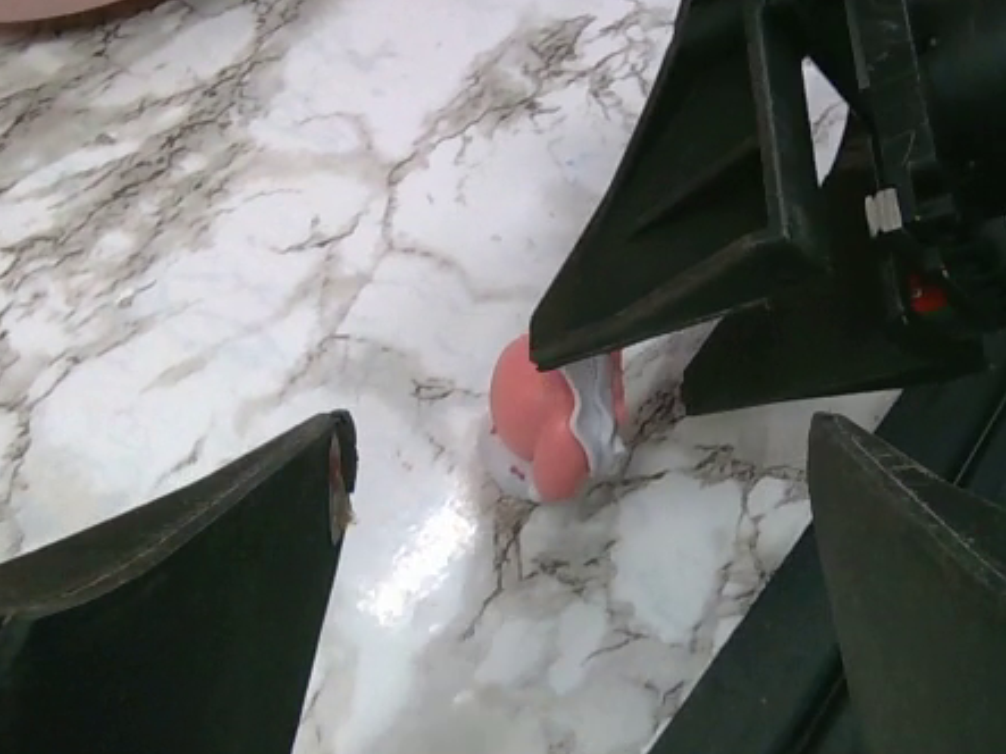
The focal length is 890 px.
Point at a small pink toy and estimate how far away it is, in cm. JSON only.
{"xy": [552, 441], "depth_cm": 23.9}
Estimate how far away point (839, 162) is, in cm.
26.1
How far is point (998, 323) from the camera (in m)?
0.209
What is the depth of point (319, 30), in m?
0.364
